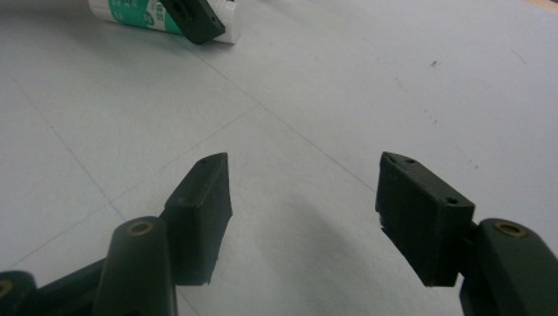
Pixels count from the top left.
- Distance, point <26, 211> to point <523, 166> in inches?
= 9.9
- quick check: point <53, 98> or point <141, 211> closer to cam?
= point <141, 211>
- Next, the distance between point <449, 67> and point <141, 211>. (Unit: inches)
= 8.8
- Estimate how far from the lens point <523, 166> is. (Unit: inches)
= 6.4
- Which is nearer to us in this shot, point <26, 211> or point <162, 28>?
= point <26, 211>
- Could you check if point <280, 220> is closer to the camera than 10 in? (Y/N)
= Y
